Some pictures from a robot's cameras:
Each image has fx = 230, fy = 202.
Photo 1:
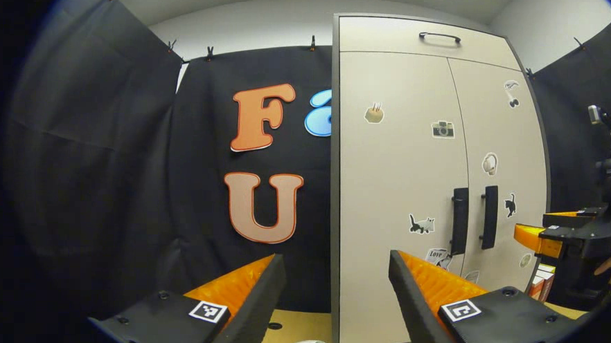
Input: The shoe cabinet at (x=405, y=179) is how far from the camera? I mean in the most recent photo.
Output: 38.2 cm
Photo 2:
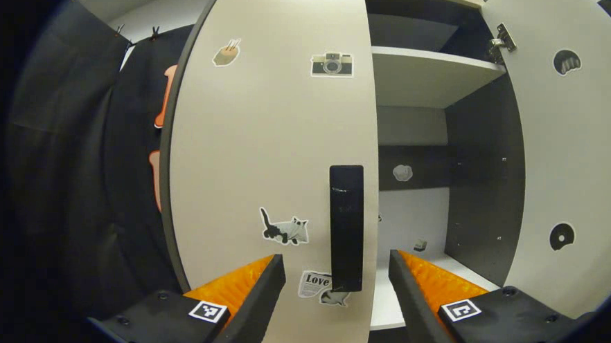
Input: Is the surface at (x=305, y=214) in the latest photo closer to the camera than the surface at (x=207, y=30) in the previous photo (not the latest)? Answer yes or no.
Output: Yes
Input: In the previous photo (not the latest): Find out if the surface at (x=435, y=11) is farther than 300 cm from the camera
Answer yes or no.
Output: No
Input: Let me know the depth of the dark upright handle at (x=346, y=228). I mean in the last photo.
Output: 19.0 cm
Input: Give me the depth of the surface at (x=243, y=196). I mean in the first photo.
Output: 89.5 cm
